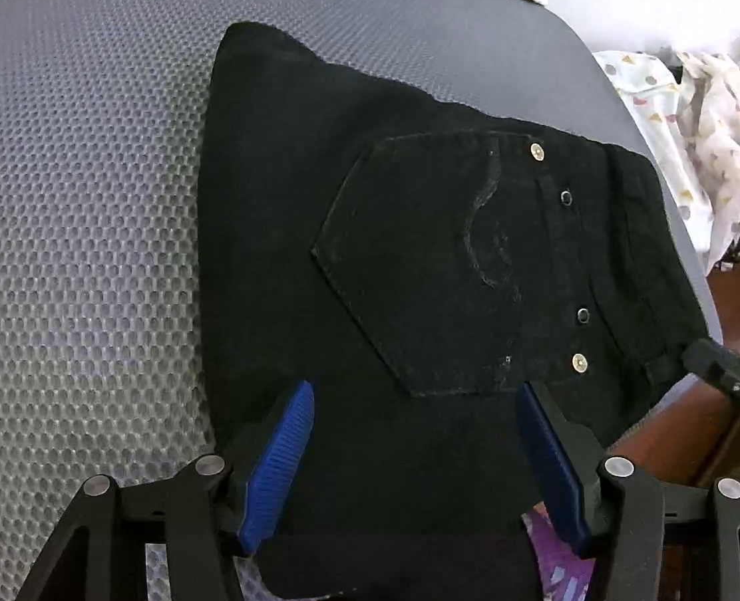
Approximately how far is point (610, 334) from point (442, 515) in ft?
0.437

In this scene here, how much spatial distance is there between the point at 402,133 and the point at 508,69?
0.861 feet

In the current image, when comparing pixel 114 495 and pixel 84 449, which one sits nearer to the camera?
pixel 114 495

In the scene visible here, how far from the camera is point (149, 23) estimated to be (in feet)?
0.603

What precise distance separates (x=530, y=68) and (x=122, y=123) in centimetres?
40.2

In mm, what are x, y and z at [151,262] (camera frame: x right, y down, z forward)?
(-92, -14, 153)

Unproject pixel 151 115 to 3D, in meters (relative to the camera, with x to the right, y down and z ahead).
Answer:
(-0.114, -0.091, 0.170)

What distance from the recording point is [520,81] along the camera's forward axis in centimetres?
34.5

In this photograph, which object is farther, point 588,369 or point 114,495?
point 588,369

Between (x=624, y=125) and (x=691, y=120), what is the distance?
0.490 metres

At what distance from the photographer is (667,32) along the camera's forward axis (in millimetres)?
641

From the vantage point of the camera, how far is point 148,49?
17.9cm

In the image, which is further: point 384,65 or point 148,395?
point 384,65

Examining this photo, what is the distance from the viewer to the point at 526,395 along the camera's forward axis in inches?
4.25

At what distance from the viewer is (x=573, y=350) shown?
0.183 metres

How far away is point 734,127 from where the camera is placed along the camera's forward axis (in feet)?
1.867

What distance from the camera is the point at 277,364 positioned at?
13.6 centimetres

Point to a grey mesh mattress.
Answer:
(45, 226)
